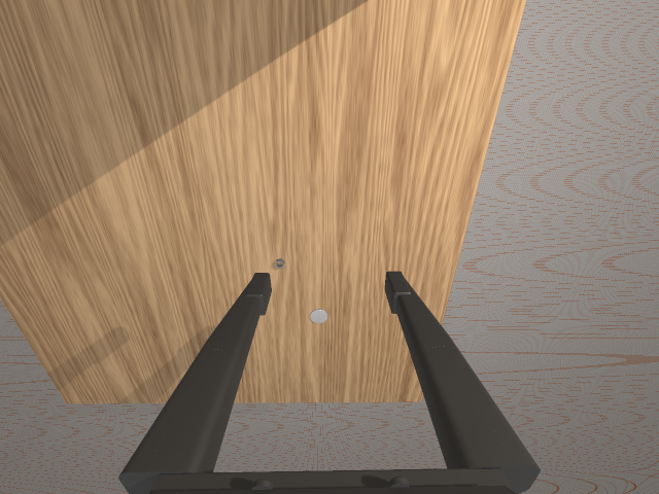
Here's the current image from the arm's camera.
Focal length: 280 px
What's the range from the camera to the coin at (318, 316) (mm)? 358
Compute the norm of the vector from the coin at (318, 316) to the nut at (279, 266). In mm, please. 87
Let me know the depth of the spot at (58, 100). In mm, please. 246
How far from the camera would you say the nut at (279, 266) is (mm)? 323
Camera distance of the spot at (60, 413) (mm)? 1832
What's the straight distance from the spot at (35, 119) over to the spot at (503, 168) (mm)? 1361
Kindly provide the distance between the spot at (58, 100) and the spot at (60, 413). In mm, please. 2496
